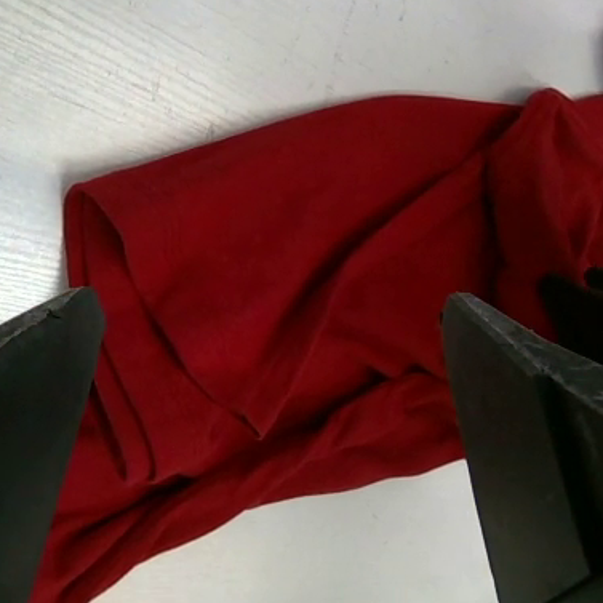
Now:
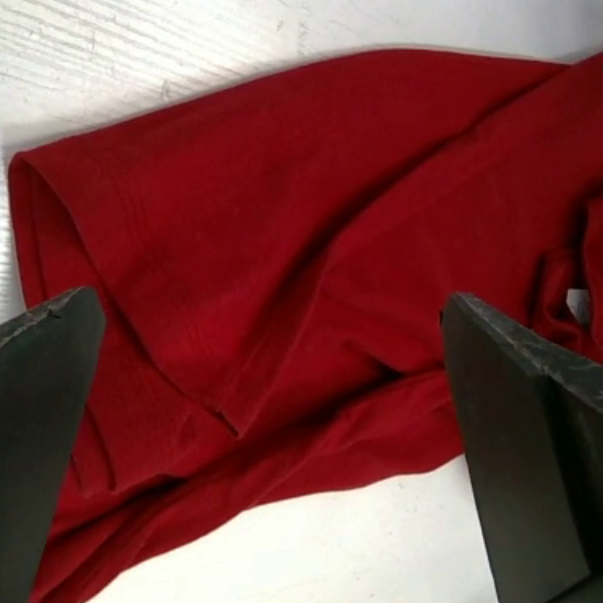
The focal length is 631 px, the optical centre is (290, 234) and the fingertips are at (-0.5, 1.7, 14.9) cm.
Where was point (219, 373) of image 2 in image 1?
[242, 381]
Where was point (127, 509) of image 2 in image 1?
[143, 505]
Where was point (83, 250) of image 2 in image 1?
[127, 270]
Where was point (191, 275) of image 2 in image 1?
[219, 294]
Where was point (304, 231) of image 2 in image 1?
[318, 255]
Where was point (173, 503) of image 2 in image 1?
[184, 500]
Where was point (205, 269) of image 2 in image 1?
[231, 289]
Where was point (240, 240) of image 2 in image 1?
[262, 263]
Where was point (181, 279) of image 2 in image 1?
[210, 296]
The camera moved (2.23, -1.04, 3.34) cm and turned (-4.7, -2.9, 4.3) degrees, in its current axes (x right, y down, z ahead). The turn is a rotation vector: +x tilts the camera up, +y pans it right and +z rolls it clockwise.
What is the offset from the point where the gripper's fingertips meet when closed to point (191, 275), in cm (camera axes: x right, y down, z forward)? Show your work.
In image 1: (219, 294)
Lens distortion: small
Corrected for the turn = (219, 294) rotated by (4.7, 2.9, -4.3) degrees = (254, 246)
Parallax in x = 254 - 191 = 63 px
Pixels from centre = 254 - 290 = -36 px
Depth = (focal length * move right - pixels from centre * move ahead) / parallax = (631 * 2.23 - (-36) * 3.34) / 63 = (1407.13 - (-120.24)) / 63 = 1527.37 / 63 = 24.2 cm
Right of the camera = (x - centre x) * depth / focal length = (191 - 290) * 24.2 / 631 = -3.8 cm
Down from the camera = (y - centre y) * depth / focal length = (275 - 234) * 24.2 / 631 = 1.6 cm
Offset = (right, down, depth) - fingertips = (-3.8, 1.6, 24.2) - (-0.5, 1.7, 14.9) = (-3.3, -0.1, 9.3) cm
Is that point where the fingertips would close? no
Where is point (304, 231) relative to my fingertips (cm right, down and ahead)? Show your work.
In image 1: (318, 255)
Lens distortion: small
Corrected for the turn = (318, 255) rotated by (4.7, 2.9, -4.3) degrees = (350, 200)
Parallax in x = 350 - 304 = 46 px
Pixels from centre = 350 - 290 = 60 px
Depth = (focal length * move right - pixels from centre * move ahead) / parallax = (631 * 2.23 - 60 * 3.34) / 46 = (1407.13 - 200.4) / 46 = 1206.73 / 46 = 26.2 cm
Right of the camera = (x - centre x) * depth / focal length = (304 - 290) * 26.2 / 631 = 0.6 cm
Down from the camera = (y - centre y) * depth / focal length = (231 - 234) * 26.2 / 631 = -0.1 cm
Offset = (right, down, depth) - fingertips = (0.6, -0.1, 26.2) - (-0.5, 1.7, 14.9) = (1.1, -1.8, 11.3) cm
Is that point where the fingertips would close? no
